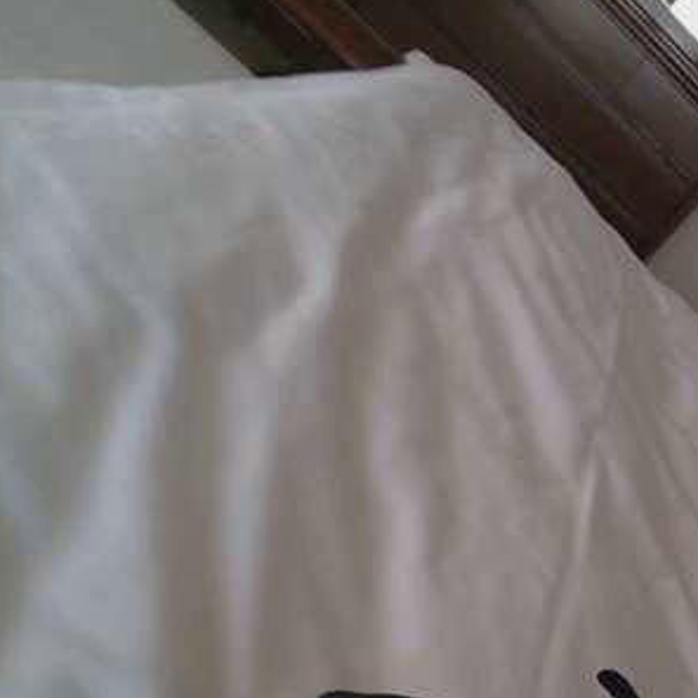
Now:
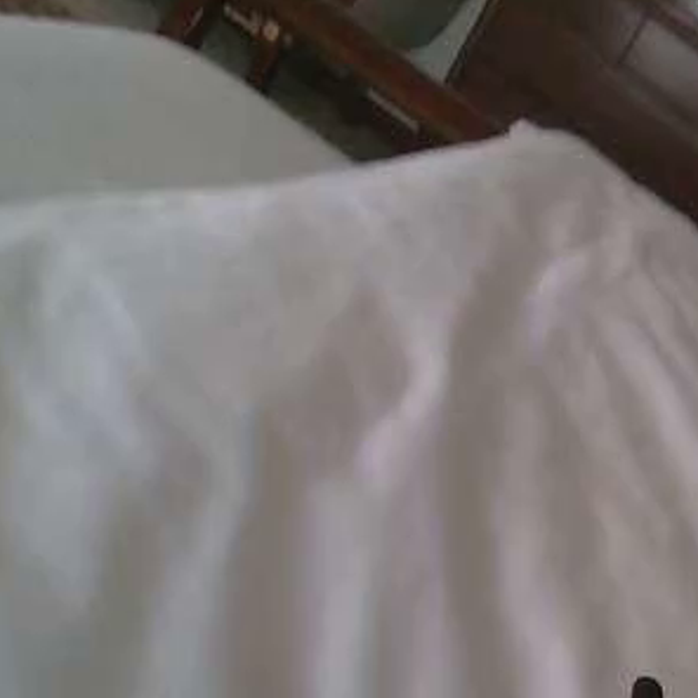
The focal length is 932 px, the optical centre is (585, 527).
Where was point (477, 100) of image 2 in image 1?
[374, 16]
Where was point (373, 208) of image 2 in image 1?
[274, 125]
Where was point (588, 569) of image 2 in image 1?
[440, 452]
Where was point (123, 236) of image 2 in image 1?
[56, 126]
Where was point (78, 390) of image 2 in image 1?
[38, 254]
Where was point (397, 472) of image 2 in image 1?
[289, 355]
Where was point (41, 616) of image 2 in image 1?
[26, 417]
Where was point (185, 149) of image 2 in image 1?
[79, 32]
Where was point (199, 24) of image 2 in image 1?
out of view
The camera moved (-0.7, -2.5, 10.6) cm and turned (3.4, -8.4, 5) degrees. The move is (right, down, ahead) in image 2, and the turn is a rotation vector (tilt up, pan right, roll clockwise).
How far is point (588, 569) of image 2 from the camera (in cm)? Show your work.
Match in image 1: (440, 452)
Lens distortion: small
Corrected for the turn = (440, 452) rotated by (-3.4, 8.4, -5) degrees = (574, 515)
Disparity in y = 515 - 569 = -54 px
Pixels from centre = 515 - 527 = -12 px
Depth = (focal length · move down - pixels from centre · move ahead) / disparity = (932 · (-2.5) - (-12) · 10.6) / (-54) = (-2330 - (-127.2)) / (-54) = -2202.8 / (-54) = 40.8 cm
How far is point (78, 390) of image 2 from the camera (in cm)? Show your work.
Match in image 1: (38, 254)
Lens distortion: small
Corrected for the turn = (38, 254) rotated by (-3.4, 8.4, -5) degrees = (197, 369)
Disparity in x = 197 - 78 = 119 px
Pixels from centre = 197 - 585 = -388 px
Depth = (focal length · move right - pixels from centre · move ahead) / disparity = (932 · (-0.7) - (-388) · 10.6) / 119 = (-652.4 - (-4112.8)) / 119 = 3460.4 / 119 = 29.1 cm
